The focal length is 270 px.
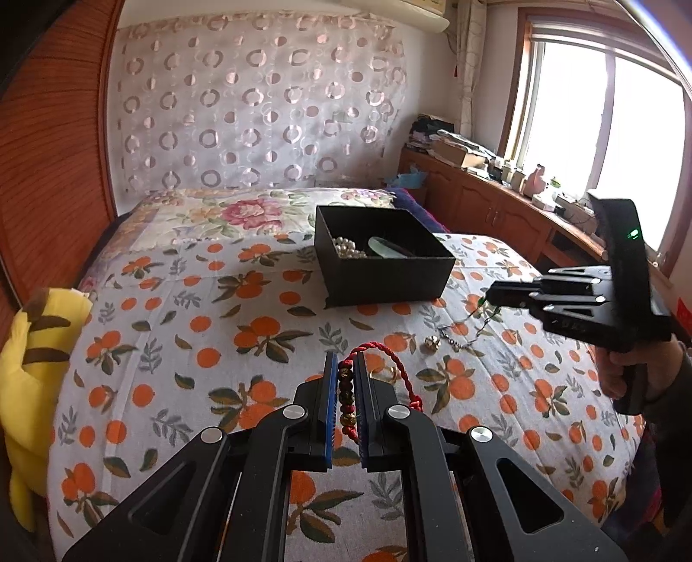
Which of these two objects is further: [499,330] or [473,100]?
[473,100]

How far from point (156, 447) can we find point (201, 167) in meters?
2.11

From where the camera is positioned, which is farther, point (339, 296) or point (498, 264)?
point (498, 264)

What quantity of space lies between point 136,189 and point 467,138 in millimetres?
2752

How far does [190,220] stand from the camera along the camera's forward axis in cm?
95.0

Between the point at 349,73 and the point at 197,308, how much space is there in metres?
2.17

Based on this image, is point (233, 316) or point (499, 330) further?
point (499, 330)

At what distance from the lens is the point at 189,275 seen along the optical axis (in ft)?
0.90

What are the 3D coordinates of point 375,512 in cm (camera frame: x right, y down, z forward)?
(1.8, 13.4, 12.3)

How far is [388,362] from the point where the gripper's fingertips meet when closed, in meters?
0.10

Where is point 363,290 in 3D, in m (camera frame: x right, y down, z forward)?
(0.018, -0.003, 0.260)

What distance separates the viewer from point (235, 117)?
152.2cm

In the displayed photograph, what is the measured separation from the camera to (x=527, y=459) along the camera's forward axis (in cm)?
14.8

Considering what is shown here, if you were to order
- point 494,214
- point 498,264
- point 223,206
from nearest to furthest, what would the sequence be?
1. point 498,264
2. point 223,206
3. point 494,214

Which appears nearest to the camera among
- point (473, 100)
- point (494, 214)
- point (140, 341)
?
point (140, 341)

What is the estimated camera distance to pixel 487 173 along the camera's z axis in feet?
5.04

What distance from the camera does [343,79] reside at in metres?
1.56

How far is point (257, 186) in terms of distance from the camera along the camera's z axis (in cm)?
193.8

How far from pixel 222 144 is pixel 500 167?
207.1cm

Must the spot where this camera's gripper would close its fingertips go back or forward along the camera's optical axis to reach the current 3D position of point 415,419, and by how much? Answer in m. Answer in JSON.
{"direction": "back", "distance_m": 0.054}

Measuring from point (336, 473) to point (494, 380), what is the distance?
167 millimetres

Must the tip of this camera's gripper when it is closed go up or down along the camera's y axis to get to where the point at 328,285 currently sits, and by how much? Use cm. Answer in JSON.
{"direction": "up", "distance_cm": 4.4}

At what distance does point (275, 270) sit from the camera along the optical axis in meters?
0.30

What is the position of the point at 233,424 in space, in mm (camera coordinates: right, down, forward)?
(-78, 90, 157)

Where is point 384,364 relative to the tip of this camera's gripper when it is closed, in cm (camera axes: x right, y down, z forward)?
(3.3, 2.5, 8.9)

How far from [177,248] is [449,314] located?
0.36m

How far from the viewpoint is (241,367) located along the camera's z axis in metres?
0.20
